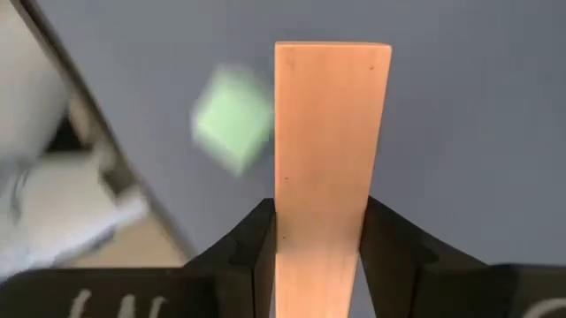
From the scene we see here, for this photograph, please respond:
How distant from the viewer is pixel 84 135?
0.183 m

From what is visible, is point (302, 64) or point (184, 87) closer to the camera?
point (302, 64)

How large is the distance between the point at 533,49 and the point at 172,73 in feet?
0.552

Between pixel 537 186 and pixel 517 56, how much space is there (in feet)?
0.202

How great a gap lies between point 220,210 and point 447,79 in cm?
14.1

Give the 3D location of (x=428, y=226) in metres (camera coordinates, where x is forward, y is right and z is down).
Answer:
(0.152, 0.077, 0.036)

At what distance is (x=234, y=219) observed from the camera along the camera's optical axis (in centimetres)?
17.9

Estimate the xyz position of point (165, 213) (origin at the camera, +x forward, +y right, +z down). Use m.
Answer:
(0.189, -0.078, 0.035)

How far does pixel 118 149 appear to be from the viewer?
0.588 ft

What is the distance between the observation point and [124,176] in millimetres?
185

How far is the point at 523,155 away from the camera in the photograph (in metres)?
0.130

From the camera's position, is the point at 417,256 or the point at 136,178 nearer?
the point at 417,256

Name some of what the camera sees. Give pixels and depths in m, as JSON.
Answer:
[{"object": "orange bar", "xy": [332, 132], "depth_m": 0.081}]

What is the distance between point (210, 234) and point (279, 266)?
0.098 meters

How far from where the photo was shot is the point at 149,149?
17.5 centimetres

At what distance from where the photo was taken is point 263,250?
0.240ft

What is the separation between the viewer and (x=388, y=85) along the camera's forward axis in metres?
0.133

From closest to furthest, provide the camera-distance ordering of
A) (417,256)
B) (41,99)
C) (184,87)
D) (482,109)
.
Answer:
(417,256)
(482,109)
(184,87)
(41,99)
